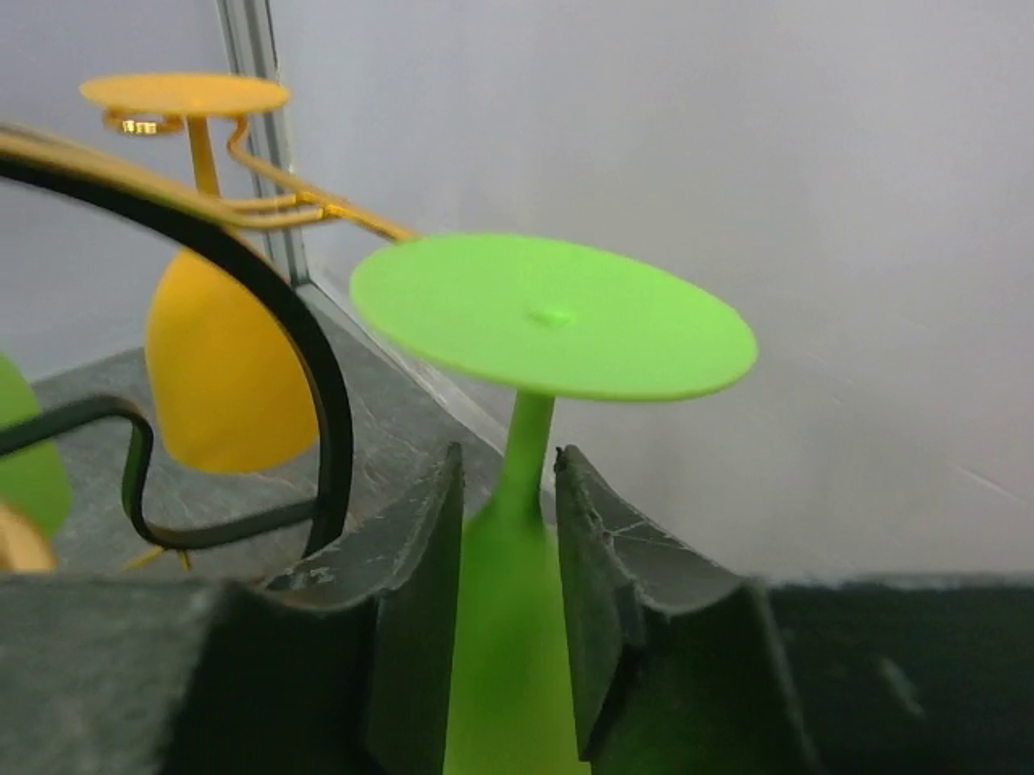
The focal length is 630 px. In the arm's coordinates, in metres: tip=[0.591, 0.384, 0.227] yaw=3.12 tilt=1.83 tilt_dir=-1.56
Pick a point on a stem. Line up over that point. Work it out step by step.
Stem: pixel (514, 499)
Where the gripper would land: (508, 460)
Offset right in the picture ≈ 0.000 m
Offset up in the picture ≈ -0.014 m
Picture right, in the arm's axes = (cos(yaw), sin(yaw)) = (cos(3.12), sin(3.12)) = (-1.000, 0.022)
Picture up, in the arm's axes = (-sin(yaw), cos(yaw)) = (-0.022, -1.000)
Move = offset right * picture right + offset up * picture up = 0.000 * (-1.000, 0.022) + (-0.014) * (-0.022, -1.000) = (0.000, 0.014) m
Goal = tip + move = (0.591, 0.384) + (0.000, 0.014) = (0.591, 0.398) m
Distance to move = sqrt(0.000^2 + 0.014^2) = 0.014 m
Lined up already (within 0.02 m)? 0.014 < 0.02, so yes
